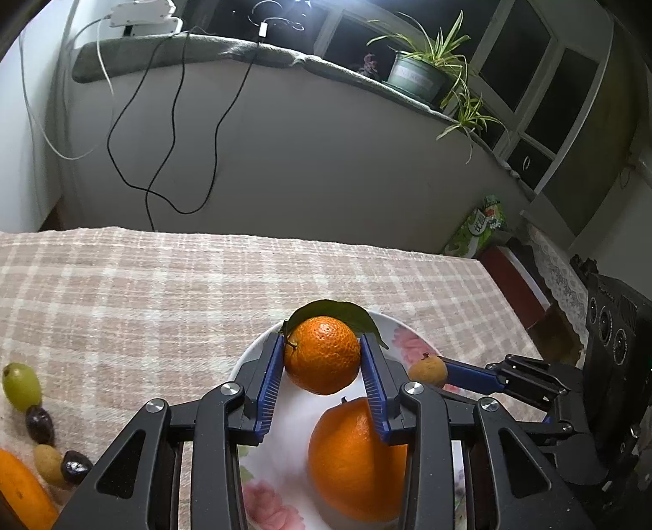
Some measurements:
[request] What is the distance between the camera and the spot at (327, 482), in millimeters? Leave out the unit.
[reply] 85
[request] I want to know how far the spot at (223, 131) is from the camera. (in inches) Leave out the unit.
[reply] 15.5
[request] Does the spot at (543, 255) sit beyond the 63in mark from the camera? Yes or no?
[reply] no
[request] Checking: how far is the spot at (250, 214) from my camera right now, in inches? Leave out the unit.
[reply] 21.9
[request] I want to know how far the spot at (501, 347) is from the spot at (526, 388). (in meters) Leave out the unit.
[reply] 0.192
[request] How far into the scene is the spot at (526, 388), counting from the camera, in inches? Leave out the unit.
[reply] 4.8
